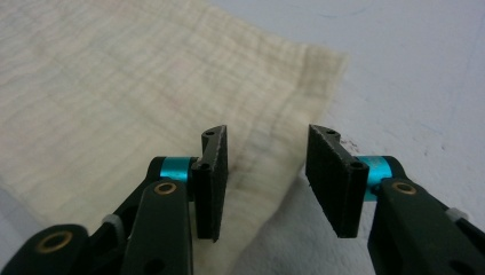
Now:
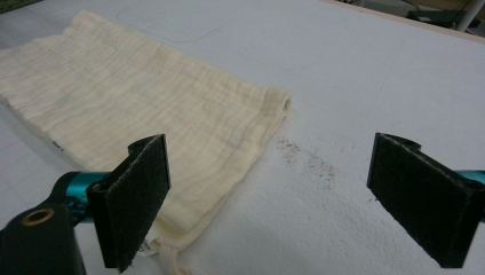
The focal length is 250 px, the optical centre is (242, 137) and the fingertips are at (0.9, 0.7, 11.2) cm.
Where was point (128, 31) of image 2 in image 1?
out of view
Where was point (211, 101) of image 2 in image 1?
[217, 66]
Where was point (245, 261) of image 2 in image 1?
out of view
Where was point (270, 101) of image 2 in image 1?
[314, 69]
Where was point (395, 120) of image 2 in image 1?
out of view
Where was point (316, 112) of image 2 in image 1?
[380, 87]
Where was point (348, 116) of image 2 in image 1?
[429, 93]
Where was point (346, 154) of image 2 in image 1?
[433, 158]
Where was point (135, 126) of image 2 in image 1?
[94, 109]
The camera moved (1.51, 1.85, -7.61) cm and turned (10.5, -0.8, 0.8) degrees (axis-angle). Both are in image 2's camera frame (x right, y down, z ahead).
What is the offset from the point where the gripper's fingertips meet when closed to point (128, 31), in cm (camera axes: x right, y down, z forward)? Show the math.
In image 1: out of view, so can't triangulate
Depth ~ 29.6 cm
Right of the camera = (x - centre x) * depth / focal length = (128 - 242) * 29.6 / 250 = -13.5 cm
Down from the camera = (y - centre y) * depth / focal length = (31 - 137) * 29.6 / 250 = -12.6 cm
From the fingertips = (right, down, depth) - fingertips = (-13.5, -12.6, 29.6) - (0.9, 0.7, 11.2) = (-14.4, -13.3, 18.4) cm
Would the fingertips close on that exact spot? no
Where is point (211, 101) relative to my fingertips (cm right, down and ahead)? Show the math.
In image 1: (217, 66)
Lens distortion: small
With the camera's turn undone = (217, 66) rotated by (-10.5, 0.8, -0.8) degrees = (221, 114)
Disparity in y = 114 - 101 = 13 px
Pixels from centre = 114 - 137 = -23 px
Depth = (focal length * move down - pixels from centre * move ahead) / disparity = (250 * 1.85 - (-23) * (-7.61)) / 13 = (462.5 - 175.03) / 13 = 287.47 / 13 = 22.1 cm
Right of the camera = (x - centre x) * depth / focal length = (211 - 242) * 22.1 / 250 = -2.7 cm
Down from the camera = (y - centre y) * depth / focal length = (101 - 137) * 22.1 / 250 = -3.2 cm
From the fingertips = (right, down, depth) - fingertips = (-2.7, -3.2, 22.1) - (0.9, 0.7, 11.2) = (-3.6, -3.9, 10.9) cm
Would the fingertips close on that exact spot? no
